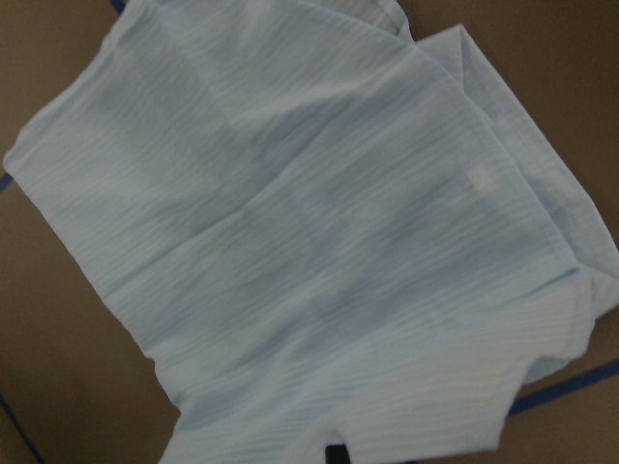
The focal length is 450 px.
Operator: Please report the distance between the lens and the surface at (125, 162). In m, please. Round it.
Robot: That's 0.38 meters.
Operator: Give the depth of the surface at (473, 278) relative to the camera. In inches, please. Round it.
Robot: About 12 inches from the camera.
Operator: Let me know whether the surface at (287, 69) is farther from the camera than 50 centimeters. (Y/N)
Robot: N
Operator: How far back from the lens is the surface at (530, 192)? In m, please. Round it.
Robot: 0.30 meters from the camera.
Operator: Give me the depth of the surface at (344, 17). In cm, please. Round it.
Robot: The surface at (344, 17) sits about 31 centimeters away.
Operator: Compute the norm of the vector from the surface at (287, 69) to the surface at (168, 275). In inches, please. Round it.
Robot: 8 inches or so.
